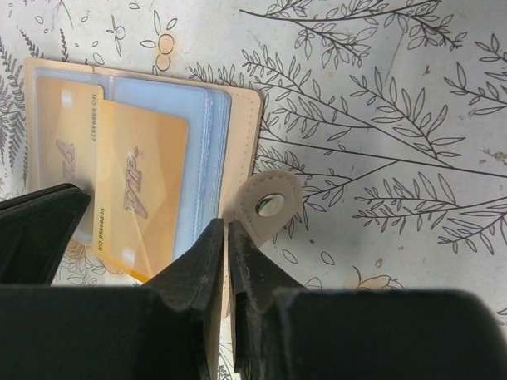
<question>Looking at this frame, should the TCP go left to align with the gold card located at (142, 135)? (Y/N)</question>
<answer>Y</answer>
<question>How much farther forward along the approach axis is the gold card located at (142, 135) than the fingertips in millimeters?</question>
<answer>47</answer>
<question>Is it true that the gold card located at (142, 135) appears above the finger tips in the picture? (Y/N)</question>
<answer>Y</answer>
